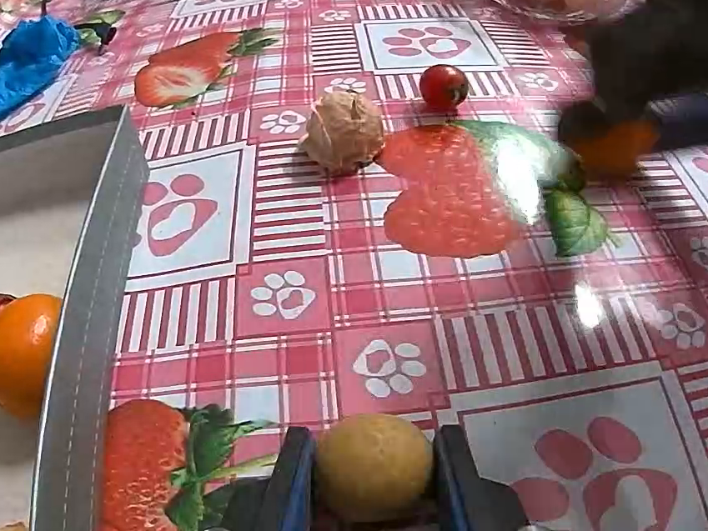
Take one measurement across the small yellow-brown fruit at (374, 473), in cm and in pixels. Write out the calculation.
Actual size ≈ 2.5 cm
Edges: (374, 413), (374, 523)
Size in the image = 523 − 413 = 110 px
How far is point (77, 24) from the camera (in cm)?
32.6
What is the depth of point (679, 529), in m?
0.11
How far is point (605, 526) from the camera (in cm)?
11.3
